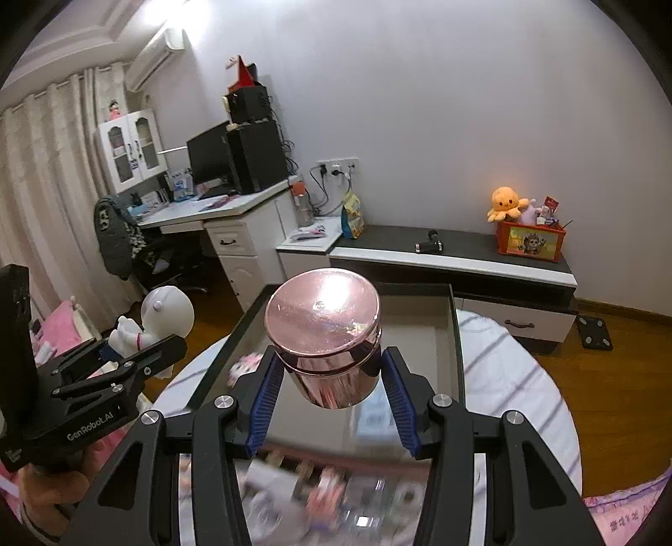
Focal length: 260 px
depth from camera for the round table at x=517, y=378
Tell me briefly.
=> 0.235 meters from the camera.
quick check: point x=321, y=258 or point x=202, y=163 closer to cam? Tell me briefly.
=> Should be point x=321, y=258.
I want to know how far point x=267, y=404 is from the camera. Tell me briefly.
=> Depth: 0.085 meters.
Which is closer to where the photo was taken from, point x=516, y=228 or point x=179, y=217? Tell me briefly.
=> It's point x=516, y=228.
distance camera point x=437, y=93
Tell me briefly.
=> Estimated at 0.856 meters.
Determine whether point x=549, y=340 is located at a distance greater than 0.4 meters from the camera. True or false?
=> True
